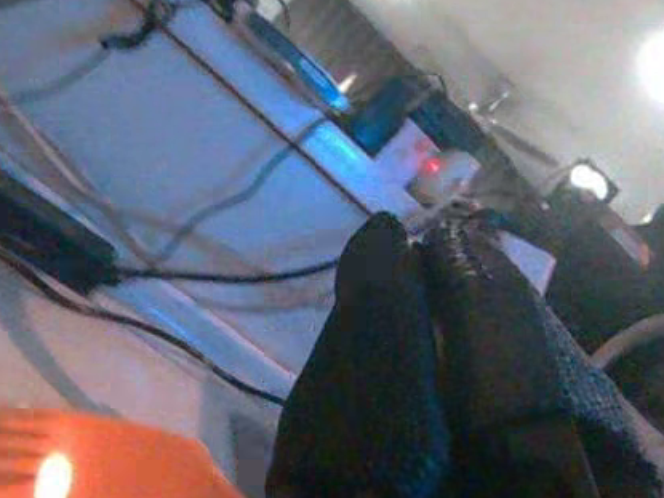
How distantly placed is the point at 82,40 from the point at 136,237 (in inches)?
6.66

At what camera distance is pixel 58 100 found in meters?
0.532

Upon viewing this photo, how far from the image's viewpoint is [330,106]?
0.524 meters

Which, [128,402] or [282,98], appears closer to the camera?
[128,402]

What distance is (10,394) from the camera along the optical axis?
351mm

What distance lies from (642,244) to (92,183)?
0.662 m

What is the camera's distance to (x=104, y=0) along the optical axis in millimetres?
521

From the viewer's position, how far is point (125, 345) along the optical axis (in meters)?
0.504

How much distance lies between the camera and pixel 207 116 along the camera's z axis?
21.83 inches

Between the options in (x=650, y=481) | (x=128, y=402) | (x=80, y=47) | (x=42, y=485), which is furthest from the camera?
(x=80, y=47)

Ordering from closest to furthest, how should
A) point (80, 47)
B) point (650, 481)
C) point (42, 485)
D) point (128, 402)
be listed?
point (650, 481) → point (42, 485) → point (128, 402) → point (80, 47)

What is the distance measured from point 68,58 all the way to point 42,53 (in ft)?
0.064

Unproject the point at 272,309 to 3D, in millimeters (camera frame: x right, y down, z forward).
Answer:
(-55, 58, 614)

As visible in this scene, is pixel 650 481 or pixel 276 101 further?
pixel 276 101

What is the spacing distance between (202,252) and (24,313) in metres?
0.178

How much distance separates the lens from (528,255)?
23.94 inches

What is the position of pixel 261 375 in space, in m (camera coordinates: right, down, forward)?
(-0.065, 0.119, 0.615)

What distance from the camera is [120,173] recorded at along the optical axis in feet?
1.811

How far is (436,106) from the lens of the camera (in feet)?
2.151

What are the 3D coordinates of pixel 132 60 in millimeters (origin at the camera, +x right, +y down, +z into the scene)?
(-167, -157, 534)

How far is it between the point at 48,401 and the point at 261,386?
0.264 m

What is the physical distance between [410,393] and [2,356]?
1.215ft

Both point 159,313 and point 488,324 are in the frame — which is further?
point 159,313
